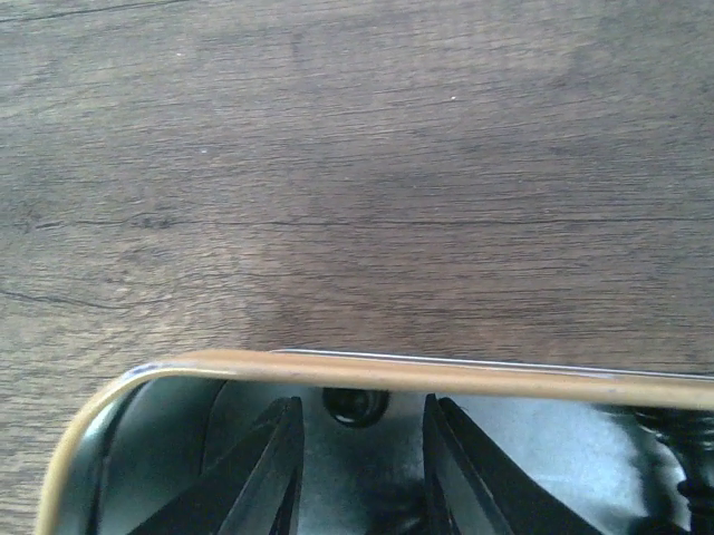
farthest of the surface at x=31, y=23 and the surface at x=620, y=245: the surface at x=31, y=23
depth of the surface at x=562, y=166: 117 millimetres
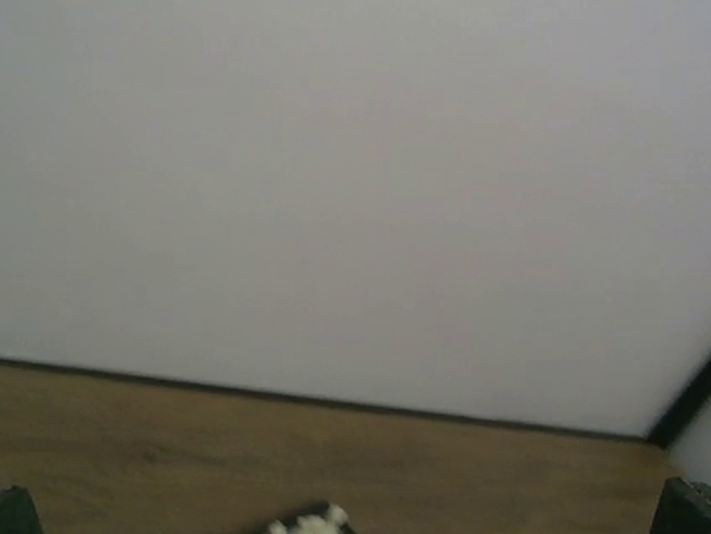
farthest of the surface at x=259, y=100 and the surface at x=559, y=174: the surface at x=559, y=174
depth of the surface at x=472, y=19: 567 millimetres
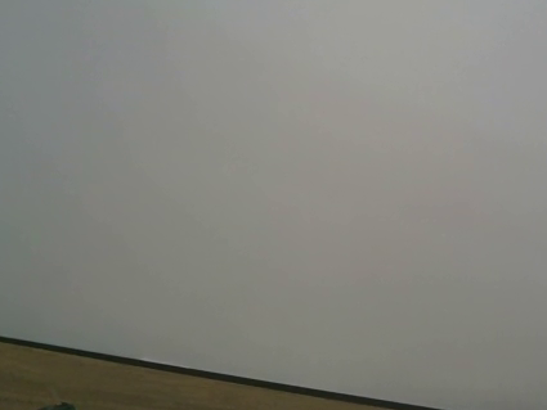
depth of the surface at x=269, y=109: 554 millimetres
